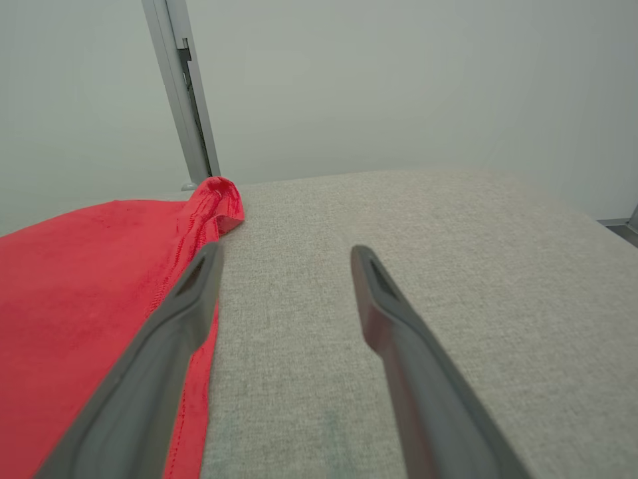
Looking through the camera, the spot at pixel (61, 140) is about 56.4 centimeters away.
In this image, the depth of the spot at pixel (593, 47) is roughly 59.3 centimeters.
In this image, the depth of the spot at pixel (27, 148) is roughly 56.2 centimeters.
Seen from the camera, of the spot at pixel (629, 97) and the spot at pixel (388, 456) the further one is the spot at pixel (629, 97).
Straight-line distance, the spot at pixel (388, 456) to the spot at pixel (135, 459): 12.5 centimeters.
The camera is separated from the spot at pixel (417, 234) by 27.5 centimeters.
